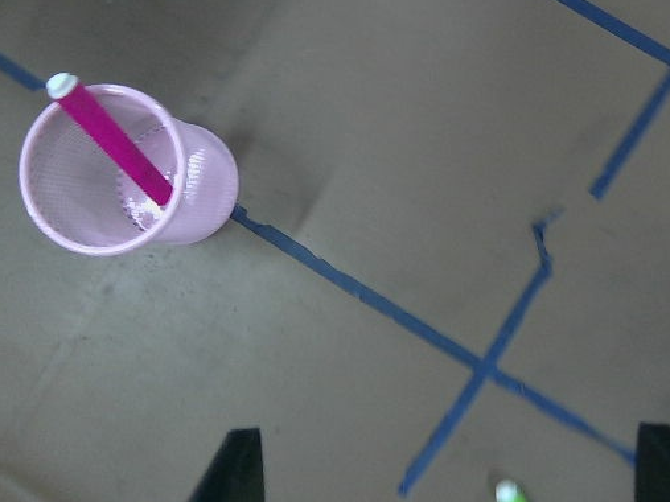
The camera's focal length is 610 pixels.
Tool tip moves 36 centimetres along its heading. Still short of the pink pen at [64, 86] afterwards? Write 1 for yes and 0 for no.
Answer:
0
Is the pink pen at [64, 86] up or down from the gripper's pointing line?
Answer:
up
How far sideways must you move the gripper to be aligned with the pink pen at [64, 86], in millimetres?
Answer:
left by 180
